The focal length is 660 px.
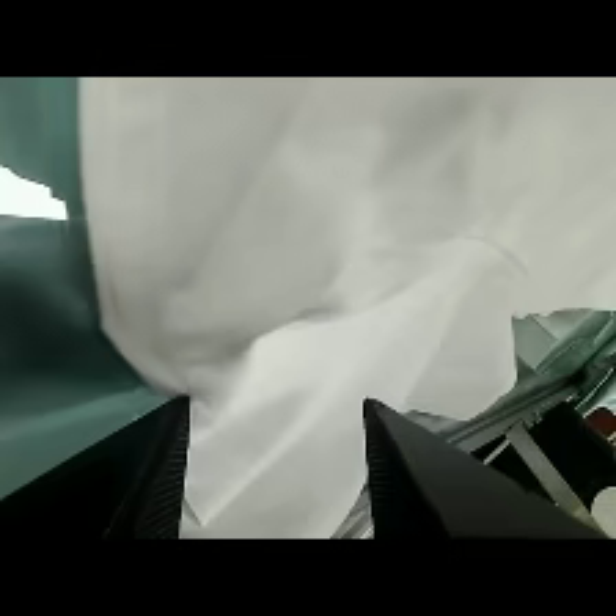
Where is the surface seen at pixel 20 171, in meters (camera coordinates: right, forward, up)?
(-0.041, 0.102, 0.023)

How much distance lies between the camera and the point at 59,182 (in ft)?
0.351

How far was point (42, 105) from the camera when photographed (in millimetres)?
97

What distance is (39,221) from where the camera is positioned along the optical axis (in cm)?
11.0

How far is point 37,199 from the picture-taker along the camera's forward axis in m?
0.107

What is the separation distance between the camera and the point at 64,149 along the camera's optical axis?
0.103m

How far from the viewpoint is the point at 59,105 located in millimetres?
98

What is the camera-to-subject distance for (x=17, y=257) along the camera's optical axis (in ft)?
0.368

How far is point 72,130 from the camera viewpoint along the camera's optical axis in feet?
0.334

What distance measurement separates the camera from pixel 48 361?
0.135 metres
